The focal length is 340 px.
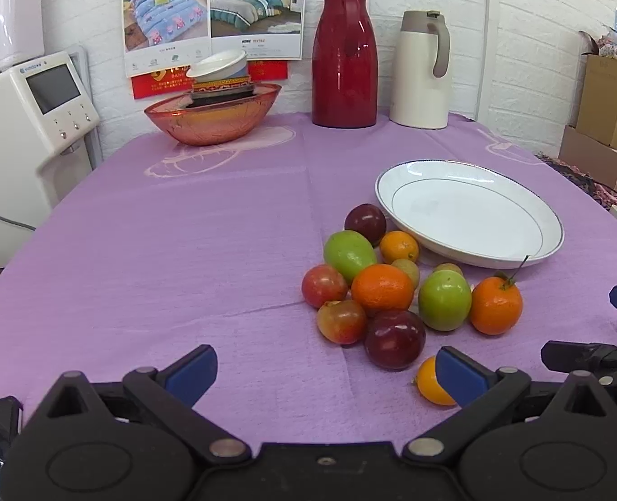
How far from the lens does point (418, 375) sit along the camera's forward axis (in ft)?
0.563

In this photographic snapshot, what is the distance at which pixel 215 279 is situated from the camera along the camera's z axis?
26.9cm

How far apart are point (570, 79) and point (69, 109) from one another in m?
1.264

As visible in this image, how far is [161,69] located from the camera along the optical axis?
606mm

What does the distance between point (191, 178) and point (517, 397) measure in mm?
458

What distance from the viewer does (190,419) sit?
66 mm

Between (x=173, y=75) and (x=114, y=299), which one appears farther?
(x=173, y=75)

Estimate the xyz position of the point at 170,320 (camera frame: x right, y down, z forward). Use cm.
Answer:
(-10.4, 5.1, 23.3)

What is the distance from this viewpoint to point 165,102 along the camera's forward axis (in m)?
0.597

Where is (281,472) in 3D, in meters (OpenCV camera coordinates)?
(-0.005, 0.040, 0.051)

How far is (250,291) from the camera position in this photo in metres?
0.256

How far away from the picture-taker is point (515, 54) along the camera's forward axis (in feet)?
2.063

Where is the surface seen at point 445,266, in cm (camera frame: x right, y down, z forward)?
(10.2, 1.1, 23.8)

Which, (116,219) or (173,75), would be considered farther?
(173,75)

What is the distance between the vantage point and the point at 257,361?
20.3 cm

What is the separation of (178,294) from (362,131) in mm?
477

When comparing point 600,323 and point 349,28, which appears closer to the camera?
point 600,323

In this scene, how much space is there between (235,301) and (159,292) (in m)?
0.070

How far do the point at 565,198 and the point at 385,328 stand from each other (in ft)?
1.327

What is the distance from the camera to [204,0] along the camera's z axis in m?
0.530

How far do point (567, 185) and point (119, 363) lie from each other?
621mm

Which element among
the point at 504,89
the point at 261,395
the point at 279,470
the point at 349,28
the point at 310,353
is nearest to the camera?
the point at 279,470

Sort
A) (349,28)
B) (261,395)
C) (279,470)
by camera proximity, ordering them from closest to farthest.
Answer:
(279,470) → (261,395) → (349,28)
